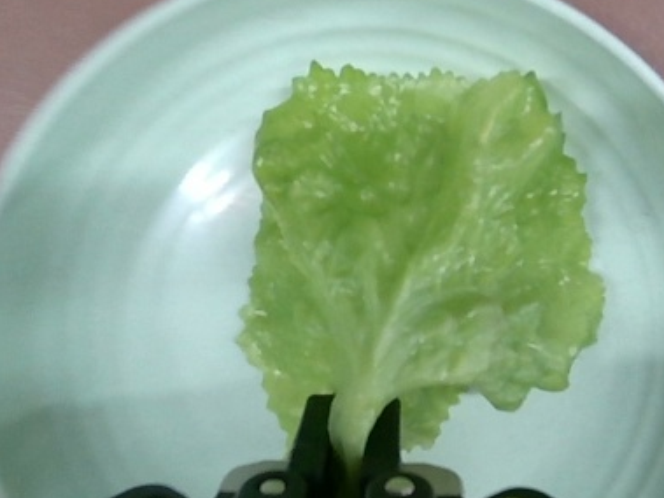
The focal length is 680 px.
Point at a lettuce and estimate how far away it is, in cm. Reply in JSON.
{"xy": [421, 276], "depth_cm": 14.1}
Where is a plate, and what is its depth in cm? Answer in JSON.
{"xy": [105, 381], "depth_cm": 18.0}
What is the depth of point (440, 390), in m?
0.15
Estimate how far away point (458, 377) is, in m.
0.14
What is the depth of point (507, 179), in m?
0.15
